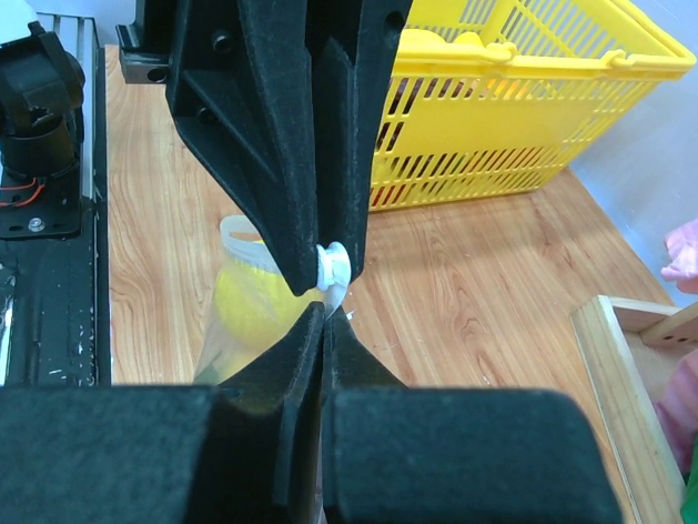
Prompt: Range to pixel <680, 288> (centimeters)? Leave out the unit.
Response: 36.2

Prompt: Find the real distance, not the image one, between pixel <23, 76> and pixel <563, 350>. Report lengths in centimeters. Leave out the unit.
Response: 59.9

Prompt: please estimate depth for pixel <563, 350>
Report lengths in centimeters. Leave out the unit.
Response: 50.7

Prompt: Pick the farther one: pixel <233, 185> or pixel <23, 76>.
Response: pixel <23, 76>

Prompt: How far are pixel <458, 286> and pixel <481, 160> from each other (centimeters)? Leave out the unit.
Response: 15.6

